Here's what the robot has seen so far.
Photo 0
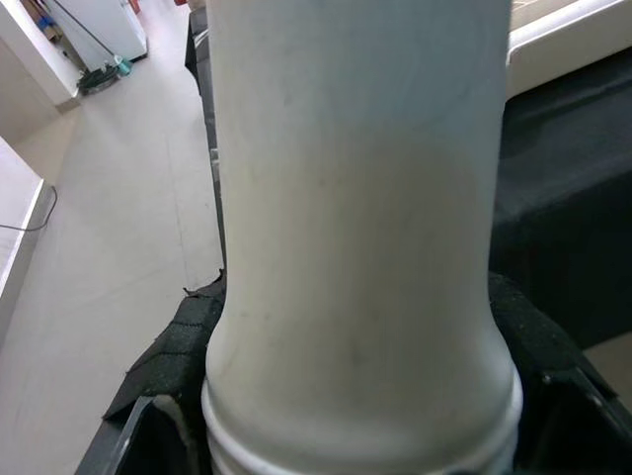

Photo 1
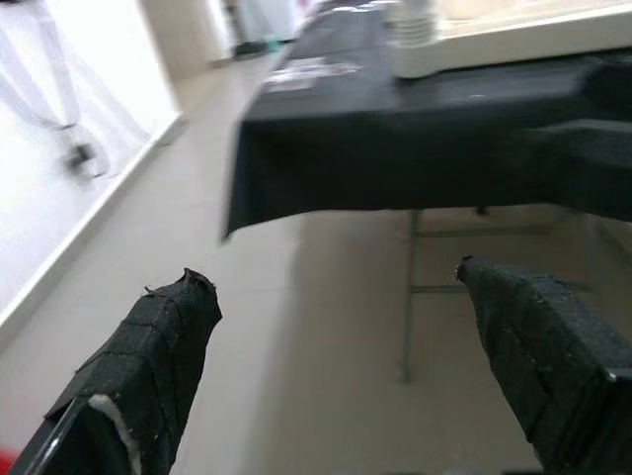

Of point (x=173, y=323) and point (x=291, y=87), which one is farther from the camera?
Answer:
Point (x=291, y=87).
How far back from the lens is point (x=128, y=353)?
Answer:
~6.8cm.
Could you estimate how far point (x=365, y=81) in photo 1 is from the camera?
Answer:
~43.8cm.
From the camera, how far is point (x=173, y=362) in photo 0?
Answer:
~6.5cm.
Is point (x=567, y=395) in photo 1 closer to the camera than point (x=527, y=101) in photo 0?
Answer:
Yes.
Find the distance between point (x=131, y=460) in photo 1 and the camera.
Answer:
~6.5cm.
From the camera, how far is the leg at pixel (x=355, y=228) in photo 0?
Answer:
~5.5cm.
